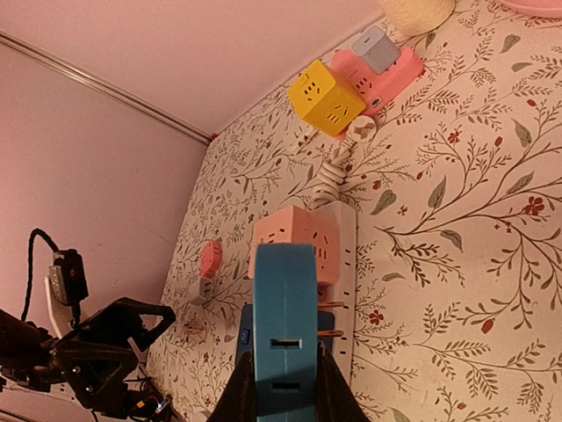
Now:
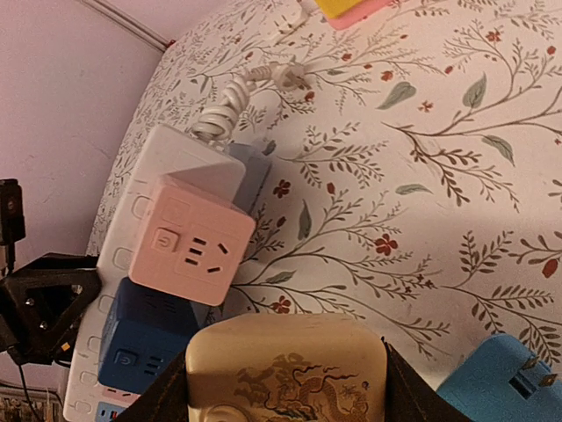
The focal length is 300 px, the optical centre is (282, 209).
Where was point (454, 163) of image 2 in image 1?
[420, 255]
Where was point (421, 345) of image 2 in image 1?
[399, 385]
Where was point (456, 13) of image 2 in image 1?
[426, 118]
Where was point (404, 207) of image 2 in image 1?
[387, 290]
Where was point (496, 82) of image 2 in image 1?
[453, 182]
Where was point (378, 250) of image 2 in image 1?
[371, 321]
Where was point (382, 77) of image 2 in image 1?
[373, 187]
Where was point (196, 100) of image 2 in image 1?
[241, 200]
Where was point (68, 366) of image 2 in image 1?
[140, 421]
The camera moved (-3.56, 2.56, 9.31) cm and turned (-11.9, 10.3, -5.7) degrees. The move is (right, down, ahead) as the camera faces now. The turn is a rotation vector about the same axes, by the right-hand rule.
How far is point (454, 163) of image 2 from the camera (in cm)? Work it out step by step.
In image 1: (420, 255)
Lens distortion: too large to triangulate
Depth by eye ≈ 16.5 cm
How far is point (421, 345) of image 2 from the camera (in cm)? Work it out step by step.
In image 1: (399, 385)
Lens distortion: too large to triangulate
Depth by eye ≈ 14.4 cm
